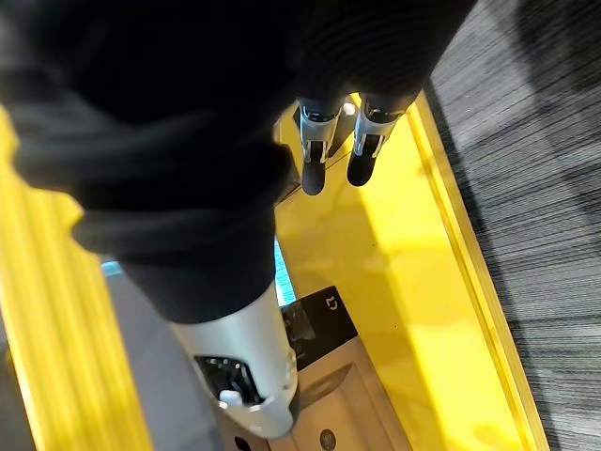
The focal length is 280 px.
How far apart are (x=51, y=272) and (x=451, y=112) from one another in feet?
1.972

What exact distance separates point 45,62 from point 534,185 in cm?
57.6

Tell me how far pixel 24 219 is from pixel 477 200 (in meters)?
0.596

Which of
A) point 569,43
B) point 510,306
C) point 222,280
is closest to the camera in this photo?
point 222,280

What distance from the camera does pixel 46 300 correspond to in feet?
0.614

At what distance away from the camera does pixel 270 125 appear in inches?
2.38

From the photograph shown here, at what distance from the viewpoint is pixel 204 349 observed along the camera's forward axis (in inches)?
3.32

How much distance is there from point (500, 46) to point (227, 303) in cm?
59.5

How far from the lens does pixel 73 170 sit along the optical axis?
5.2cm

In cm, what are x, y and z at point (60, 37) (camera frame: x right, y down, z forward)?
(-3.2, -2.7, 3.8)

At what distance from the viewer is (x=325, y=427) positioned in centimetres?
45.5

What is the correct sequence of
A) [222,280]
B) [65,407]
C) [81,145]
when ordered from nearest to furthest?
[81,145] < [222,280] < [65,407]

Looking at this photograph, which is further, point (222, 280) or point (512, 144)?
point (512, 144)

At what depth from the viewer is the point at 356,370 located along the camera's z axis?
20.81 inches

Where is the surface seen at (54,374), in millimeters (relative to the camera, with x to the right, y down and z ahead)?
(-150, 87, 178)

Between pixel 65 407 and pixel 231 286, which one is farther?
pixel 65 407

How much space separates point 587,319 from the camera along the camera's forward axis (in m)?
0.417

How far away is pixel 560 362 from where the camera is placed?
450 millimetres

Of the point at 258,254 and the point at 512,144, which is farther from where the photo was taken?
the point at 512,144

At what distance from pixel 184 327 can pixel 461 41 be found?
627 mm

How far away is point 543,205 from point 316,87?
0.511 metres

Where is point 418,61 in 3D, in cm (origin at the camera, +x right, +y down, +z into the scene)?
(3.8, -5.3, 8.5)

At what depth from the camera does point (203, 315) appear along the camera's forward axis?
0.076 m
